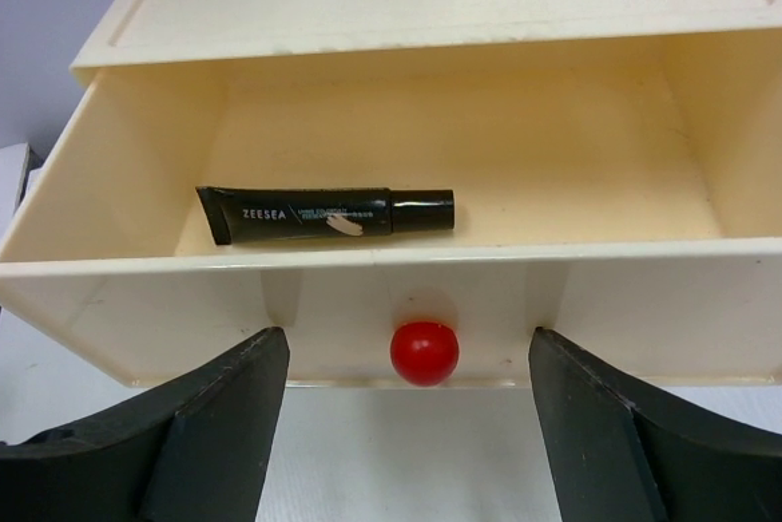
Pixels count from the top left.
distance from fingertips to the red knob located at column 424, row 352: 1.2 centimeters
